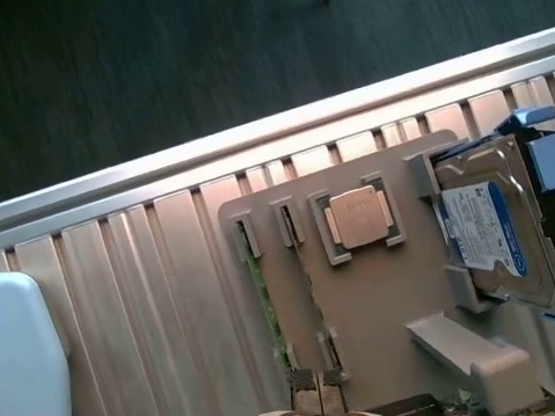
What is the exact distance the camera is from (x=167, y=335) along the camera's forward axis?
37.5cm

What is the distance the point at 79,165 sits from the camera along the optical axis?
1197 mm

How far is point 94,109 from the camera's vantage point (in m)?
1.207

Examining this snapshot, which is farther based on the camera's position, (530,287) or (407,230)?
(407,230)

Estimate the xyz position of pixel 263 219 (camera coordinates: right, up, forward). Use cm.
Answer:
(-1.1, -0.9, 37.2)

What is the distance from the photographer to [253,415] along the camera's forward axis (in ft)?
1.218

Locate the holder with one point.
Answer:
(365, 306)

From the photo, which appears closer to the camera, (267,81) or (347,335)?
(347,335)

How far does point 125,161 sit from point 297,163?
3.018 feet

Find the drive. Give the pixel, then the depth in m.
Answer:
[493, 228], 0.276 m

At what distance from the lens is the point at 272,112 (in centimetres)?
121.3

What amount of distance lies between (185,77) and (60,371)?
3.275 ft

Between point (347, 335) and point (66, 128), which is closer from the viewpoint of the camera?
point (347, 335)

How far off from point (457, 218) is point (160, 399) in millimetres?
273

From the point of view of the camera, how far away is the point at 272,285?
1.213 ft

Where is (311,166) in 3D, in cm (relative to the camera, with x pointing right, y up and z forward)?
(2.8, 3.5, 38.0)

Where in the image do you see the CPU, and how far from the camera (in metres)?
(359, 218), 0.357 metres

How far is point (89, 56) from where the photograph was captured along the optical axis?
1218 millimetres

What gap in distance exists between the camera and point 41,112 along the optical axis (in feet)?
3.959

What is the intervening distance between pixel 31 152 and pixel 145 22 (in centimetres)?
45.3
